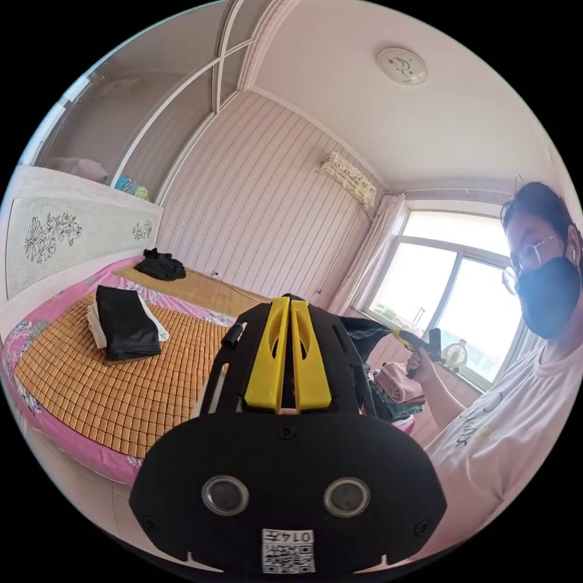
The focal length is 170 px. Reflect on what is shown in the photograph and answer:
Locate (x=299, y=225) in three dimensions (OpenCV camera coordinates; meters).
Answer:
(0.065, -0.895, 2.013)

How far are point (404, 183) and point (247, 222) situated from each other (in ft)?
7.752

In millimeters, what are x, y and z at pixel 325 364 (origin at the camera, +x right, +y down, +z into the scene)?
(14, 31, 74)

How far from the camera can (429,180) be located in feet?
5.028

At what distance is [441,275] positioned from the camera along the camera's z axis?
1.552 m

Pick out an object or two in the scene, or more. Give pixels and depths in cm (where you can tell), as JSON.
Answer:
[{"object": "crumpled dark garment", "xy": [160, 265], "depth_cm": 117.4}, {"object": "wide window", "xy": [449, 297]}, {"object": "round lamp", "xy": [401, 65]}, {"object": "white headboard", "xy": [61, 237]}, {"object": "pink flowered sheet", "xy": [24, 340]}]

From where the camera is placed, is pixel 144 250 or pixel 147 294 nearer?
pixel 147 294

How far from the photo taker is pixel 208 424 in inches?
1.75

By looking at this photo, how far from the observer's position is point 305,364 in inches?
2.92

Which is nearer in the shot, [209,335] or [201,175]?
[209,335]

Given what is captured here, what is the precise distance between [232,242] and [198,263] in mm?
461

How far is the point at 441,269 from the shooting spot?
1557mm

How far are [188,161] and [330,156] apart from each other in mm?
1629

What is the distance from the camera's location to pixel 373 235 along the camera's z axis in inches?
86.97

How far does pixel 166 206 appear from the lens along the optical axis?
1.380 m

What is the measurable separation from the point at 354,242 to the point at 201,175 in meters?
2.190

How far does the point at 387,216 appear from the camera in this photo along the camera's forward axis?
2.074 metres

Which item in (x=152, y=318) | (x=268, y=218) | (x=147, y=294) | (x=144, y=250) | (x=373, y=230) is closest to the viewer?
(x=152, y=318)
